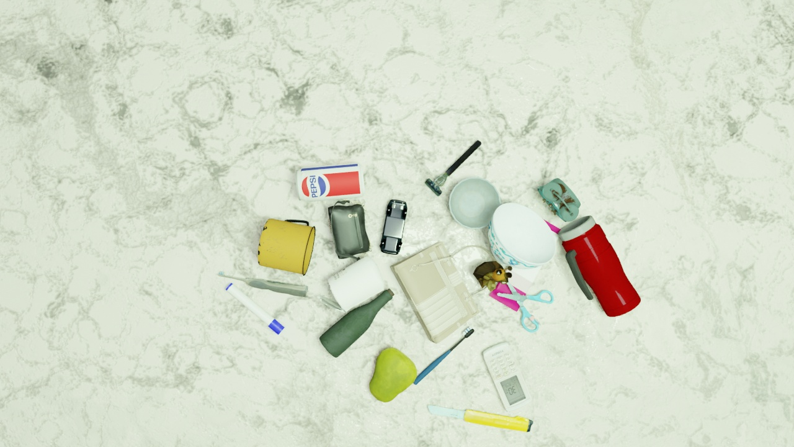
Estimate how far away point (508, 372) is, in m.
1.165
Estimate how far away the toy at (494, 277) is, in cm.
112.2
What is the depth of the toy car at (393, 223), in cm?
116.7
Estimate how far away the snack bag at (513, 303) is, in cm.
118.7
